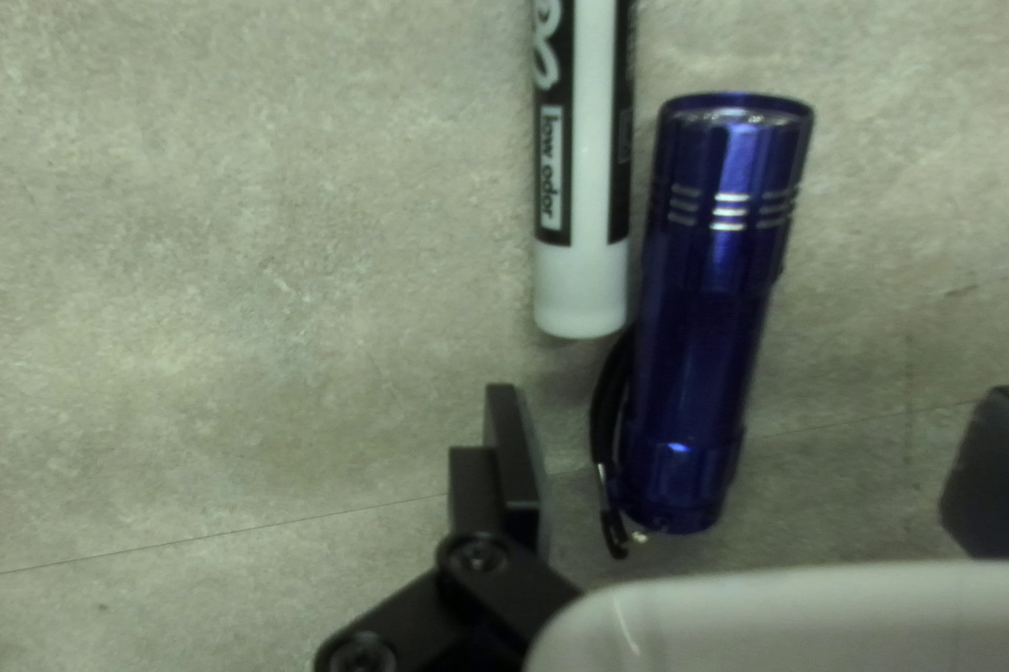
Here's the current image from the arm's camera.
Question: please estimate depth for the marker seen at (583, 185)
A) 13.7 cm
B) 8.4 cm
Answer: A

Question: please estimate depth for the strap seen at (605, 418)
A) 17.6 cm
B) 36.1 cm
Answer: A

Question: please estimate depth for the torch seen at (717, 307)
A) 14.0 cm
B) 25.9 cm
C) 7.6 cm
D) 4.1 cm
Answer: A

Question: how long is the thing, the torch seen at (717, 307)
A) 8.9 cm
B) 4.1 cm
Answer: A

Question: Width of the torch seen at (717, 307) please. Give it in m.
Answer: 0.023 m

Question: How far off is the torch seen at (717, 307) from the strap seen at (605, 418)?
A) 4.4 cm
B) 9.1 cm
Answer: A

